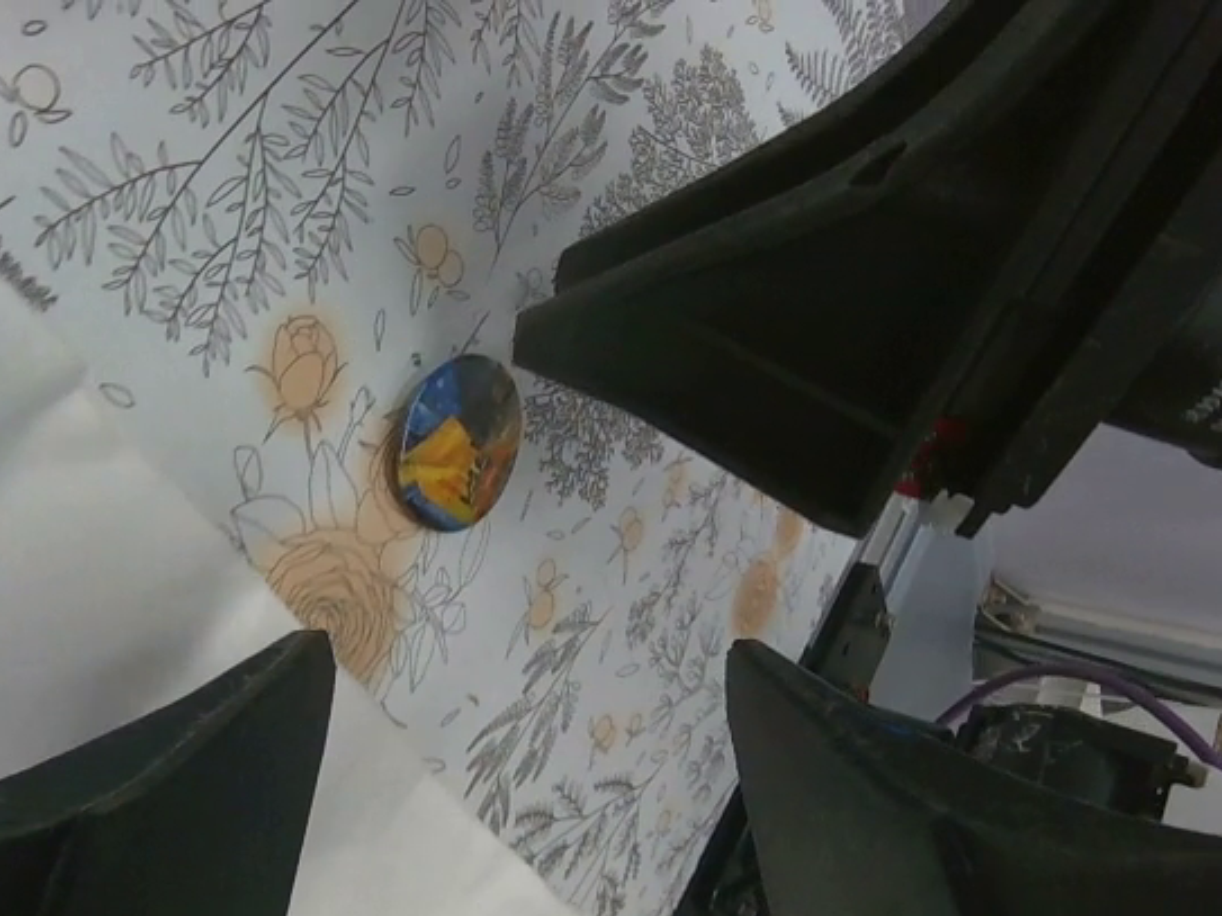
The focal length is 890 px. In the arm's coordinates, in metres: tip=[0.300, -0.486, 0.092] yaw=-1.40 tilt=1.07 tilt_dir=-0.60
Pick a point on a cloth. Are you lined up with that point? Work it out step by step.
Cloth: at (34, 590)
Spot straight below the gripper: (289, 593)
Error right in the picture ≈ -0.053 m
Error up in the picture ≈ 0.011 m
Picture right, in the arm's axes = (cos(yaw), sin(yaw)) = (cos(-1.40), sin(-1.40)) = (0.170, -0.985)
Picture up, in the arm's axes = (-sin(yaw), cos(yaw)) = (0.985, 0.170)
Move = error right * picture right + error up * picture up = -0.053 * (0.170, -0.985) + 0.011 * (0.985, 0.170) = (0.002, 0.054) m
Goal = tip + move = (0.300, -0.486) + (0.002, 0.054) = (0.302, -0.432) m
Length of the move = sqrt(0.002^2 + 0.054^2) = 0.054 m
Lined up (within 0.02 m)? 0.054 >= 0.02, so no
